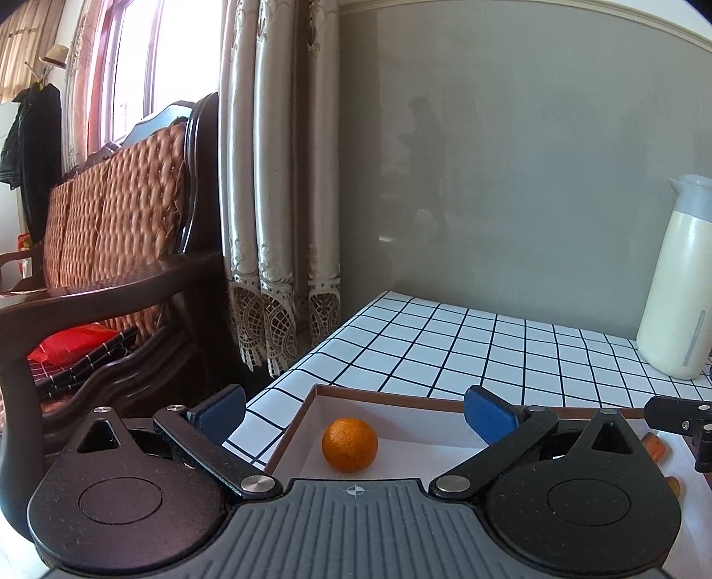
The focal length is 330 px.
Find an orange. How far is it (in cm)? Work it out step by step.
Location: (349, 443)
Edge pixels: (321, 445), (378, 445)
Span in pixels = 378 − 321 = 57 px
True span ≈ 3.9 cm
Distance from the camera = focal length × true span ÷ span in pixels = 330 × 3.9 ÷ 57 = 22.6 cm
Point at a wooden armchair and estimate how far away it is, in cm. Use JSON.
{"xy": [129, 252], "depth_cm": 63.9}
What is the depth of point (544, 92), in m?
0.370
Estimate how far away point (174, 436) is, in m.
0.075
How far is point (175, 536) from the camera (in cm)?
4.1
